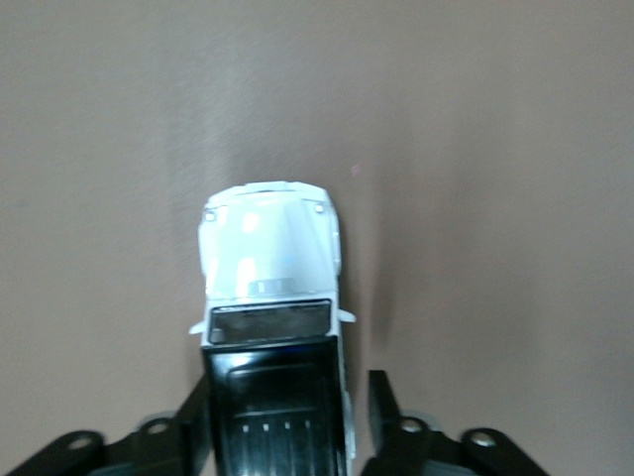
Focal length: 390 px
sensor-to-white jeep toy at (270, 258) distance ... 15cm
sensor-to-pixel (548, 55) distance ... 16cm
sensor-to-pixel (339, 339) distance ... 13cm
